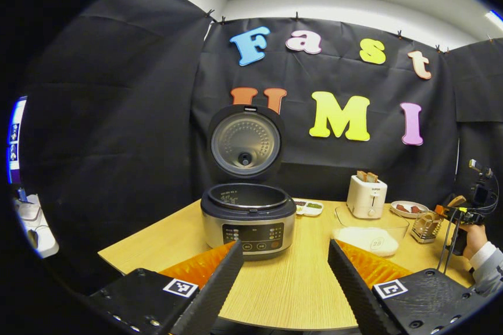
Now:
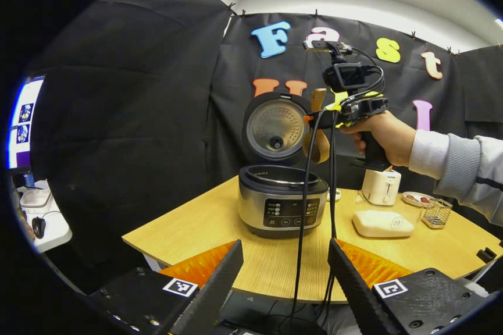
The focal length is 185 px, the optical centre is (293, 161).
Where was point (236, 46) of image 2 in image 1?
[215, 55]
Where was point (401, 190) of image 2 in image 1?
[389, 200]
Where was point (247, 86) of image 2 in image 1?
[225, 97]
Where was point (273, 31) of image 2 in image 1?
[252, 37]
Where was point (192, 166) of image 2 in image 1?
[173, 180]
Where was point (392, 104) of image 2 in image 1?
[377, 109]
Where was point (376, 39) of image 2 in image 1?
[360, 40]
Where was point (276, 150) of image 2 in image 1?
[245, 166]
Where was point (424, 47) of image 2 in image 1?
[411, 47]
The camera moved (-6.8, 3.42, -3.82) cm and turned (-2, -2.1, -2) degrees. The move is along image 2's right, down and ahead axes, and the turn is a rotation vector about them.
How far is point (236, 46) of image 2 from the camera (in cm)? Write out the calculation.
In image 1: (215, 55)
Lens distortion: too large to triangulate
Depth ≈ 96.8 cm
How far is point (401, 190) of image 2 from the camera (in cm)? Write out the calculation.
In image 1: (389, 200)
Lens distortion: too large to triangulate
Depth ≈ 95.2 cm
